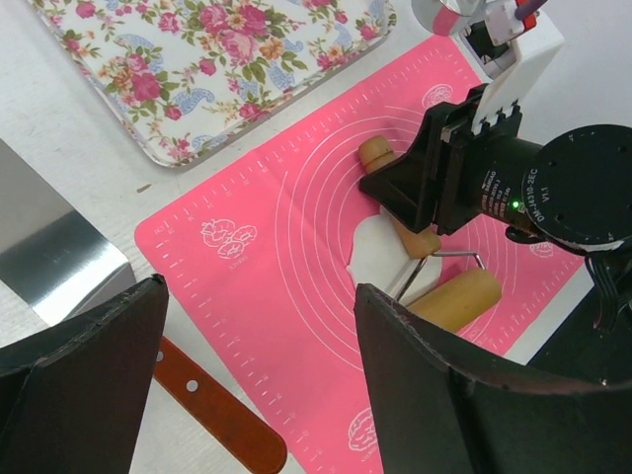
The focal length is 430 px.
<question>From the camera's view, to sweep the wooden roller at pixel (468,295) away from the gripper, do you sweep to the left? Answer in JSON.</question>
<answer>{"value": "no"}</answer>
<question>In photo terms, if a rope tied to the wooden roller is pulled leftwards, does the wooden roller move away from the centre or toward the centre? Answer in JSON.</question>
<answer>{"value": "toward the centre"}</answer>
